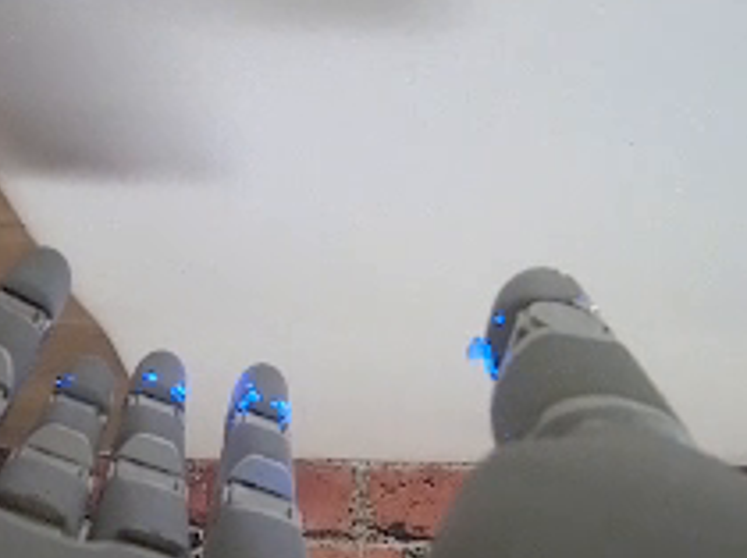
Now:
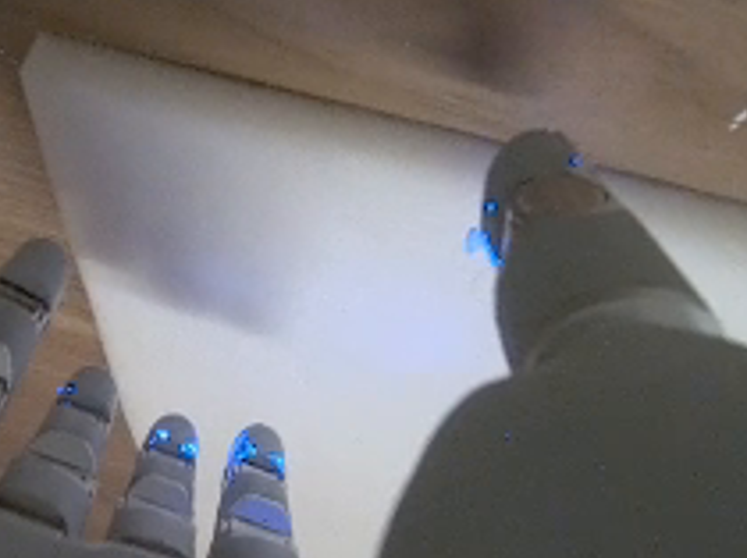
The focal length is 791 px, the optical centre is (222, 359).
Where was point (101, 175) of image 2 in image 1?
out of view
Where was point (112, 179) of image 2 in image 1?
out of view
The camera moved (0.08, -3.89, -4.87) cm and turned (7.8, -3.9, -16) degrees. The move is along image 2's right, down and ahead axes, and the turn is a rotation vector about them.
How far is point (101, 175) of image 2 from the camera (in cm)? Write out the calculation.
Same point in image 1: out of view, so can't triangulate
Depth ≈ 19.6 cm
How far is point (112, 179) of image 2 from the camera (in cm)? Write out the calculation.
Same point in image 1: out of view, so can't triangulate
Depth ≈ 19.5 cm
